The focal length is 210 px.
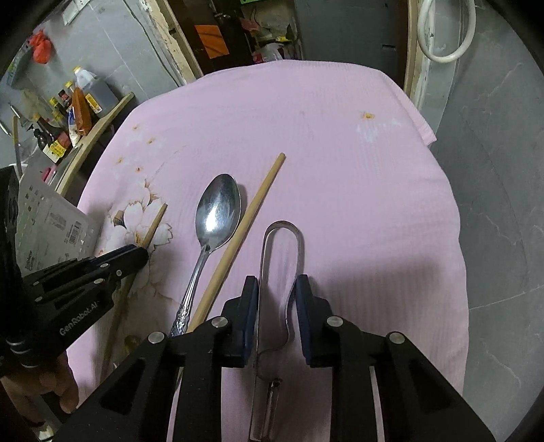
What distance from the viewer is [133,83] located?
468mm

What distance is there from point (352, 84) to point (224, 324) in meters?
0.282

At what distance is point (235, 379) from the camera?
0.105 m

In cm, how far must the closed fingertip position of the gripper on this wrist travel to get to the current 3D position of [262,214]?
5.2

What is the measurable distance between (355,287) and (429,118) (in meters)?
0.755

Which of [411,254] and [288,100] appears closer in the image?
[411,254]

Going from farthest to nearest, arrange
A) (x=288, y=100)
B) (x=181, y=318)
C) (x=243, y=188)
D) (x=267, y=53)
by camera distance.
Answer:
1. (x=267, y=53)
2. (x=288, y=100)
3. (x=243, y=188)
4. (x=181, y=318)

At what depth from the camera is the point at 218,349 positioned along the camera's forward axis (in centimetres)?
6.5

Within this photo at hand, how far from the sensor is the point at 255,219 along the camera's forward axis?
150 millimetres

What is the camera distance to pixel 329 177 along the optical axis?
0.151 meters

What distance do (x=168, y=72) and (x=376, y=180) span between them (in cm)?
70.2

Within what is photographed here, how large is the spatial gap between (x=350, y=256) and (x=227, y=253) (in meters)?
0.081

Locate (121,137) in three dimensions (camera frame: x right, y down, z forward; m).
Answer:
(-0.262, -0.159, 0.264)

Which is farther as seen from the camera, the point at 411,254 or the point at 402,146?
the point at 402,146

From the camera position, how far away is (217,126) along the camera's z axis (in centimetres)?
20.9

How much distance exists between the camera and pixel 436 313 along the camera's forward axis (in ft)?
0.298

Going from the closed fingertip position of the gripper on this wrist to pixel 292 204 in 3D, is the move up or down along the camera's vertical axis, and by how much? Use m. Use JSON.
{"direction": "up", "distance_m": 0.054}

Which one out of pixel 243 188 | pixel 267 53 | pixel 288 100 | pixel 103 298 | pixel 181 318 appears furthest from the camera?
pixel 267 53

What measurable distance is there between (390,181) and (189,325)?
180 mm

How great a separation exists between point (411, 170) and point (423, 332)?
0.399 ft

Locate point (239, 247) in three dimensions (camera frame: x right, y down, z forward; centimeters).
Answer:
(-2.4, 1.2, 14.3)

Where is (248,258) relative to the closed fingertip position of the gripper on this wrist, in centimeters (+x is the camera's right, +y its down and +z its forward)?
(-1.8, -1.7, 0.9)

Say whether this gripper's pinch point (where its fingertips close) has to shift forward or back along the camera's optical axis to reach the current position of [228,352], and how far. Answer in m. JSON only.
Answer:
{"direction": "back", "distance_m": 0.065}

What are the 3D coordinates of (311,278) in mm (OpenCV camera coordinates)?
(23, 30, 123)

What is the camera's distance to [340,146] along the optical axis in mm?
163

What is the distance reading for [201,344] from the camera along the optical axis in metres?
0.063

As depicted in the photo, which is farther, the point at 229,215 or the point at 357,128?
the point at 357,128
